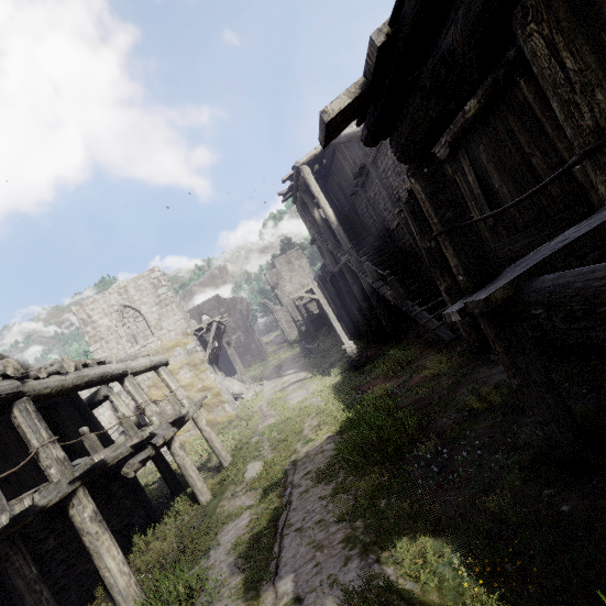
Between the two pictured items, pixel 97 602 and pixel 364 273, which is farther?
pixel 364 273

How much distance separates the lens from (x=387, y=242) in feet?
60.3

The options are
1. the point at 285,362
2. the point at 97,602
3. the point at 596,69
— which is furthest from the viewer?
the point at 285,362

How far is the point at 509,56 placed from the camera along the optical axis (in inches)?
190

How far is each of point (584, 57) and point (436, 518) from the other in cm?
501

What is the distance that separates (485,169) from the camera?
21.4ft

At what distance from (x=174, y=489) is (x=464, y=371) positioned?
37.6ft

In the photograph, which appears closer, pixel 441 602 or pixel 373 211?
pixel 441 602

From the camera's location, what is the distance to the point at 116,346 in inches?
885

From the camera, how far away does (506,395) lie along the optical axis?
6566 mm

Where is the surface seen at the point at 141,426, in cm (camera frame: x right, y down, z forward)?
(-638, 482, 1371)

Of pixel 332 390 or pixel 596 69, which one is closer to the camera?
pixel 596 69

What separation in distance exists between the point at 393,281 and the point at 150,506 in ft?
38.6

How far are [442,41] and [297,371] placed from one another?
23540mm

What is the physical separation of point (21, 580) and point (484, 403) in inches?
383

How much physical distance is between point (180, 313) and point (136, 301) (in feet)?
9.94

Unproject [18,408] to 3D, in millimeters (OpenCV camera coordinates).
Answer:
(-5663, 2087, 6812)

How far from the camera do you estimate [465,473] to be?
17.5ft

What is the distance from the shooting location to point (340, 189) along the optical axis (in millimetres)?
20632

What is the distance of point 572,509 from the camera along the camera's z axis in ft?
11.7

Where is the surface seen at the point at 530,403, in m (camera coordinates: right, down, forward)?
(2.74, 1.20, 4.41)

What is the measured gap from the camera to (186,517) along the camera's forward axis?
10208 mm

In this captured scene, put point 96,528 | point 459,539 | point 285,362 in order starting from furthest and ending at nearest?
point 285,362, point 96,528, point 459,539
